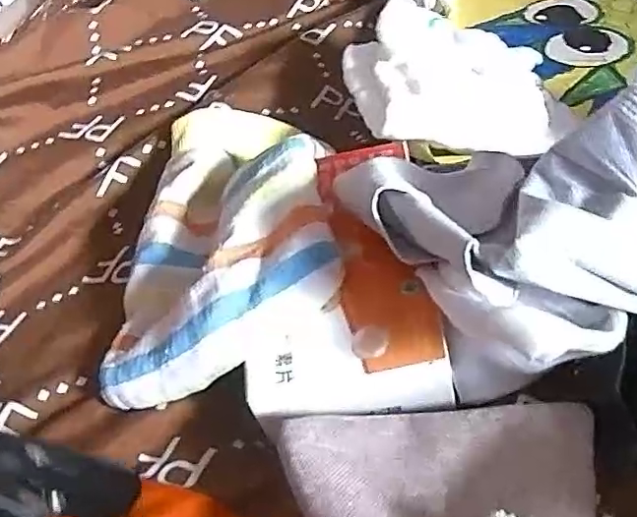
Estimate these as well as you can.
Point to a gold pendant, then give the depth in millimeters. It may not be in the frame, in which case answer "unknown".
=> unknown
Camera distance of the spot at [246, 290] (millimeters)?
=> ~279 millimeters
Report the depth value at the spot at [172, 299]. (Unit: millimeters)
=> ~315 millimeters
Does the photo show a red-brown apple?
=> No
